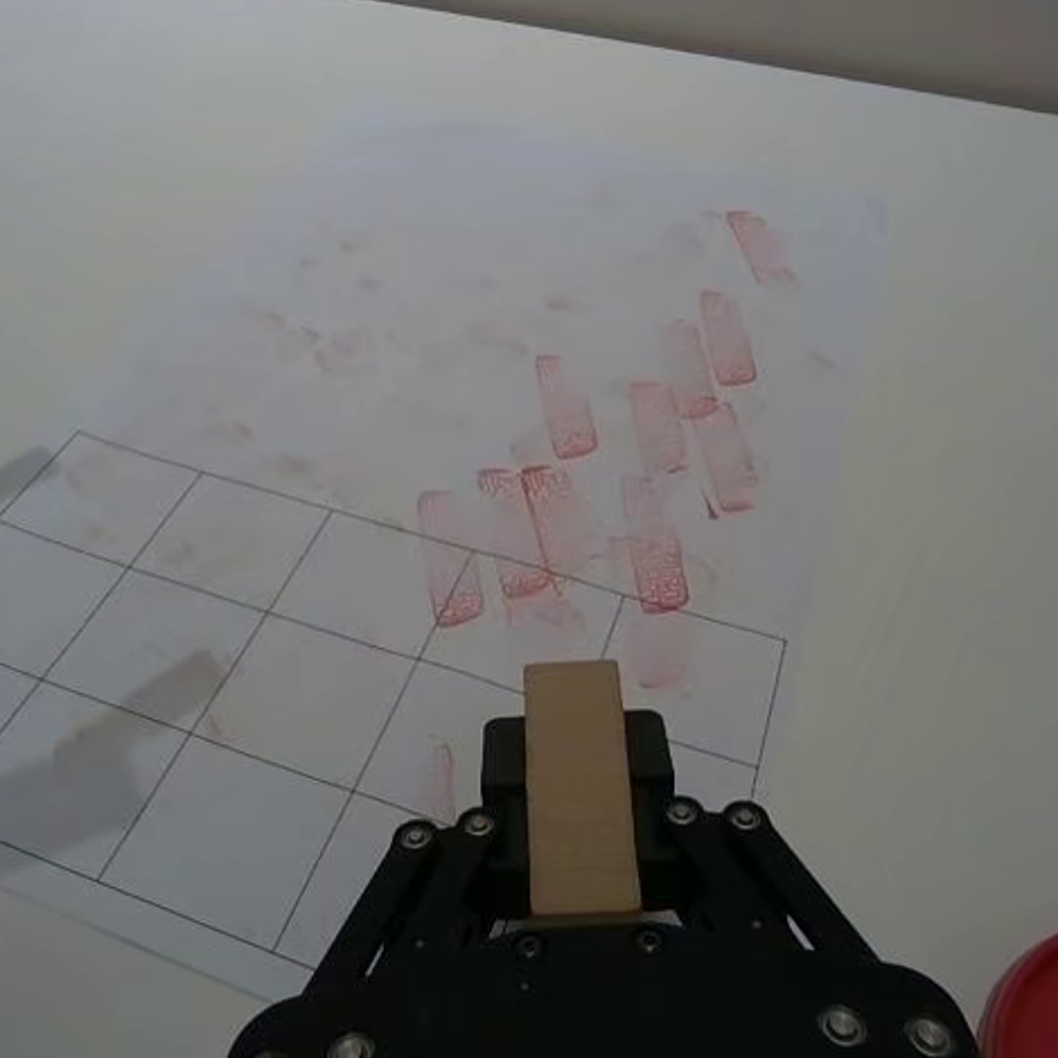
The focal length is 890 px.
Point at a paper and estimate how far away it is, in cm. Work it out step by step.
Location: (499, 404)
Opposite edges: (35, 482), (795, 648)
Apparent size = sqrt((795 - 35)**2 + (648 - 482)**2) = 778 px
Actual size ~ 20.3 cm
Distance from the camera = focal length * actual size / apparent size = 890 * 20.3 / 778 = 23.2 cm
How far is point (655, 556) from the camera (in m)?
0.228
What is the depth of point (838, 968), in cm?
10.5
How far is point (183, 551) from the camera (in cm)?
22.5
